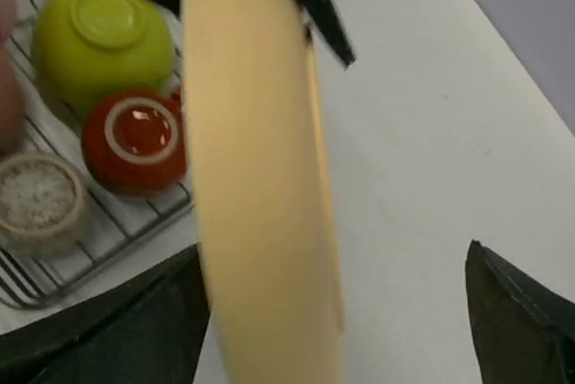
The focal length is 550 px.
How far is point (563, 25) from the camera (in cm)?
65.2
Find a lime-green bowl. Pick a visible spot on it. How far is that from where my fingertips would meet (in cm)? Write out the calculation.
Where the fingertips would meet: at (337, 256), depth: about 14.9 cm
Lime-green bowl: at (102, 43), depth: about 39.2 cm
Ahead = object depth - fingertip depth = 39.2 - 14.9 = 24.3 cm
Right of the fingertips: about -18.0 cm
Down from the fingertips: about -12.4 cm
Straight-line distance = sqrt(ahead^2 + right^2 + down^2) = sqrt(24.3^2 + (-18.0)^2 + (-12.4)^2) = 32.7 cm
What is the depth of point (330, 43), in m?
0.174
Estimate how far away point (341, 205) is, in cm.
53.7
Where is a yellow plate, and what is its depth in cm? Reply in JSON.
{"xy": [255, 147], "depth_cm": 12.8}
